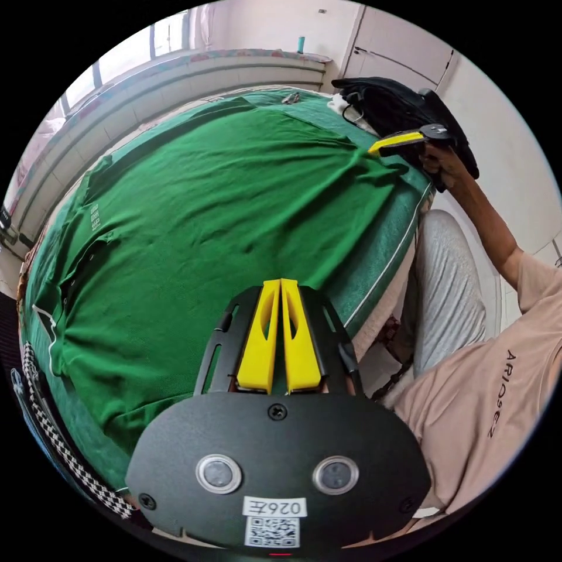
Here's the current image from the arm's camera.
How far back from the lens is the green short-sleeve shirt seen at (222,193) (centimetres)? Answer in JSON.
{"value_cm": 22.8}
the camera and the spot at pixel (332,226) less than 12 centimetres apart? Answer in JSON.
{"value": false}
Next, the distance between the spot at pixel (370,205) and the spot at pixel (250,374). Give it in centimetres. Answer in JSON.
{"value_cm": 30.1}
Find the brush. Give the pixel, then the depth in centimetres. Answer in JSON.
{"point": null, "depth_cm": null}
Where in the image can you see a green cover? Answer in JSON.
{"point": [374, 263]}
